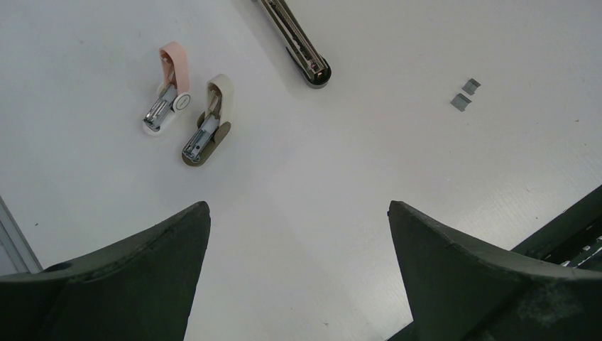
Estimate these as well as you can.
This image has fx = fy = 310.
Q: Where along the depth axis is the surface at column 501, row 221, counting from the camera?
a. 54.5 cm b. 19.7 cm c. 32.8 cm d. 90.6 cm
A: c
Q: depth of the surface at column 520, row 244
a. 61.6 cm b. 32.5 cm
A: b
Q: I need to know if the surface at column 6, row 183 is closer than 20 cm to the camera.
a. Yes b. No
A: b
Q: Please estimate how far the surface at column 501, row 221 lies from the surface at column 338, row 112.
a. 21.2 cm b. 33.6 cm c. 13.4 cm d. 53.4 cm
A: a
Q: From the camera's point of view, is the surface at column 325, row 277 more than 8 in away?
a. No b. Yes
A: b
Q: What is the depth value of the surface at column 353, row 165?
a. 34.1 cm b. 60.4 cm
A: a
